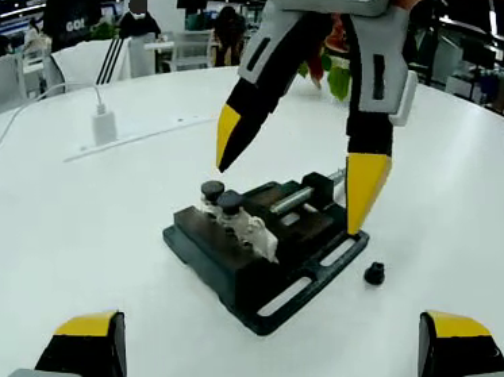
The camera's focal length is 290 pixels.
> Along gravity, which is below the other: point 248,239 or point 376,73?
point 248,239
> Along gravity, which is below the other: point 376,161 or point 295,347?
point 295,347
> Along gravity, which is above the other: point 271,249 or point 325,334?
point 271,249
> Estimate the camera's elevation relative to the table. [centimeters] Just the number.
17.9
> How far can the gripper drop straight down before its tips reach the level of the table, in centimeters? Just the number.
6.8
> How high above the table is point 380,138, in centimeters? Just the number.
13.3
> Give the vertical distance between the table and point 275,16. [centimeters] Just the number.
19.0
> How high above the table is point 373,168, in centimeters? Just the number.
11.8
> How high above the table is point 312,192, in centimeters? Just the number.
3.7
